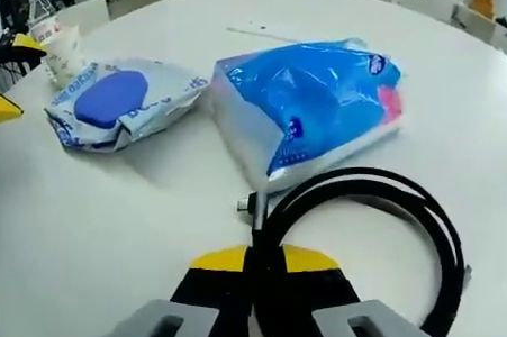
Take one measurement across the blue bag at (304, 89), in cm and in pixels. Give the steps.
Real span ≈ 8.3 cm
Opposite edges: (283, 47), (340, 161)
Span in pixels = √((340 − 283)² + (161 − 47)²) = 127 px
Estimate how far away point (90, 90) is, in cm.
21.7
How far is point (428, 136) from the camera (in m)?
0.18
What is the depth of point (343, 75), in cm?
13.9
